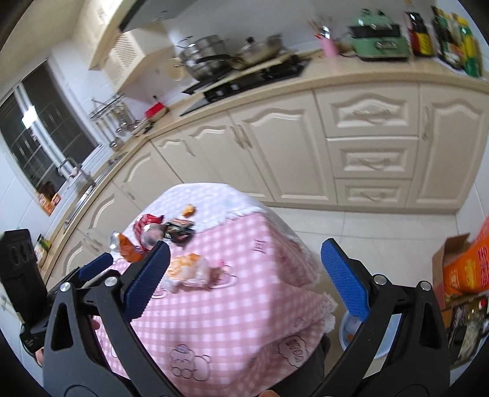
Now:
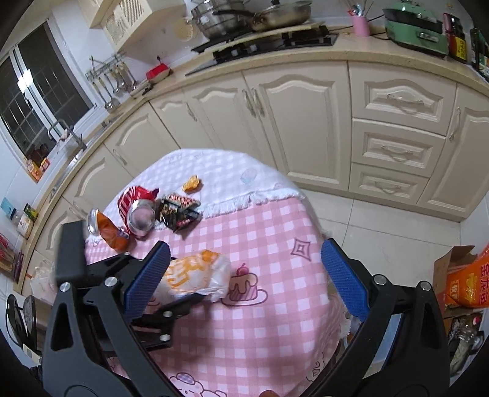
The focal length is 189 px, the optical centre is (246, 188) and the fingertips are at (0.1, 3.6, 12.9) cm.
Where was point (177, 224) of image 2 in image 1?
[178, 239]
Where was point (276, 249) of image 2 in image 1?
[243, 248]
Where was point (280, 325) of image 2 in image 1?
[245, 298]
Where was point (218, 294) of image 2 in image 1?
[202, 282]
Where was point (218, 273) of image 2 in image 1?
[200, 268]
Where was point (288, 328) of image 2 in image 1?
[251, 300]
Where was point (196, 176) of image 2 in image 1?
[191, 204]
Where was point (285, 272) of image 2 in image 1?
[249, 262]
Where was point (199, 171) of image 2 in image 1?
[193, 200]
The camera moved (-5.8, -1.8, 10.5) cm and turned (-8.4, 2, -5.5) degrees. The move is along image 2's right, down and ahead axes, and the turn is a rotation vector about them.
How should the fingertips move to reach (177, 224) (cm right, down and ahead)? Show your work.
Match in image 1: (178, 239)
Lens distortion: too large to triangulate
Depth by eye ≈ 26.9 cm
Right of the camera ≈ -10.4 cm
Down from the camera ≈ 5.5 cm
Offset = (right, down, depth) − fingertips = (-10.4, 5.5, 26.9) − (0.1, 3.6, 12.9) = (-10.5, 1.9, 14.0) cm
If I closed now, would that point be between the fingertips? no
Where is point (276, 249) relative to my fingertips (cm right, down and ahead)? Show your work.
Match in image 1: (243, 248)
Lens distortion: small
Corrected for the turn = (243, 248) rotated by (8.4, -2, 5.5) degrees = (232, 218)
Shift in x = 232 − 276 = -44 px
Pixels from centre = 232 − 246 = -14 px
Depth = (focal length × move right − pixels from centre × move ahead) ÷ shift = (189 × (-5.8) − (-14) × 10.5) ÷ (-44) = (-1096.2 − (-147)) ÷ (-44) = -949.2 ÷ (-44) = 21.6 cm
Right of the camera ≈ 3.6 cm
Down from the camera ≈ 7.4 cm
Offset = (right, down, depth) − fingertips = (3.6, 7.4, 21.6) − (0.1, 3.6, 12.9) = (3.5, 3.8, 8.7) cm
If I closed now, would that point be between the fingertips? no
